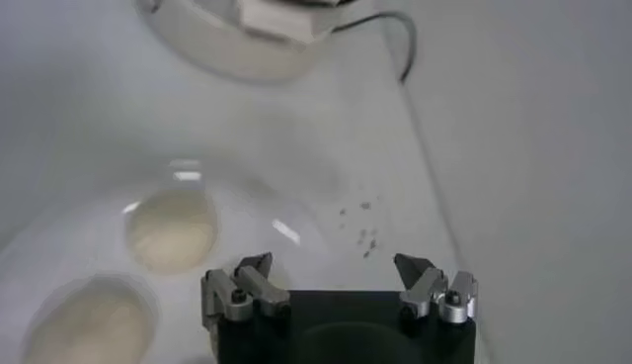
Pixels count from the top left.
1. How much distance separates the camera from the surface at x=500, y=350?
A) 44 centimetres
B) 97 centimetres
A) 44 centimetres
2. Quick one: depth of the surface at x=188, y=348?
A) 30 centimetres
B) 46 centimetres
A) 30 centimetres
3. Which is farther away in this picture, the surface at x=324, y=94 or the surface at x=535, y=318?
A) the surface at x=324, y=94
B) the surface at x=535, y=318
A) the surface at x=324, y=94
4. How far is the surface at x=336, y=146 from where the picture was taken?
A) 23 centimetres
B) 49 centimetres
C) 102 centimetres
B) 49 centimetres
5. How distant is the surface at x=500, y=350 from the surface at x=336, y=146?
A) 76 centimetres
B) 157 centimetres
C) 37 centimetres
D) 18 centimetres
C) 37 centimetres
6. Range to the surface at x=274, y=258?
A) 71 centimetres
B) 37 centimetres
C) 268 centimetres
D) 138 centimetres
B) 37 centimetres
